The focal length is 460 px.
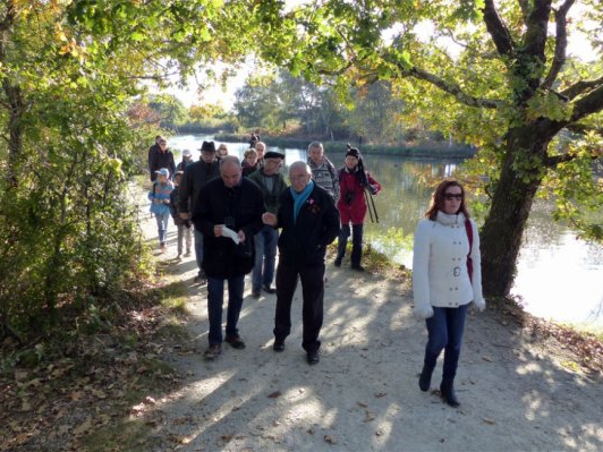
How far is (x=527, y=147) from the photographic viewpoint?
6756mm

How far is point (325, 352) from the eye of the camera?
505 cm

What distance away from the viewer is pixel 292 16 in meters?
4.81

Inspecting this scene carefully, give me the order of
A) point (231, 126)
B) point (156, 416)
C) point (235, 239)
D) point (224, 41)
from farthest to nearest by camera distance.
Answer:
point (231, 126)
point (224, 41)
point (235, 239)
point (156, 416)

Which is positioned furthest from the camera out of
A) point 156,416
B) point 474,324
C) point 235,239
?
point 474,324

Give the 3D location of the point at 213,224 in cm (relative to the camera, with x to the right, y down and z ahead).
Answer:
(-85, -1, 449)

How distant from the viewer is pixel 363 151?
48.5 m

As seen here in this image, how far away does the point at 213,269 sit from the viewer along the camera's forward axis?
4.52m

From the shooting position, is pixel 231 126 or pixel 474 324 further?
pixel 231 126

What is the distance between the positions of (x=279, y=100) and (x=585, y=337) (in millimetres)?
61407

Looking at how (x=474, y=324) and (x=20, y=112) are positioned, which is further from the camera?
(x=474, y=324)

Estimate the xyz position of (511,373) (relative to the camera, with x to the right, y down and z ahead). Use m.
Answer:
(2.34, 1.64, 5.10)

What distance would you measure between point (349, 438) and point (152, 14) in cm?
424

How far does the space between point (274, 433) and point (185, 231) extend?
20.0 feet

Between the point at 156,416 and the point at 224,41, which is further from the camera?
the point at 224,41

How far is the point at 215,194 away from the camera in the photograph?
4539 millimetres

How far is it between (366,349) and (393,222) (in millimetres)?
12535

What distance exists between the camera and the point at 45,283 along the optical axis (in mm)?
4674

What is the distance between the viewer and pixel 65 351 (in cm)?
451

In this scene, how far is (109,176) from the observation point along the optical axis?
5.34 metres

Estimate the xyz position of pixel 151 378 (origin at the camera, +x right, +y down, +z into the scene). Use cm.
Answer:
(-137, 139, 423)

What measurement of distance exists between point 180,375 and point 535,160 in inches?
214

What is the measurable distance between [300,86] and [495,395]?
204 ft
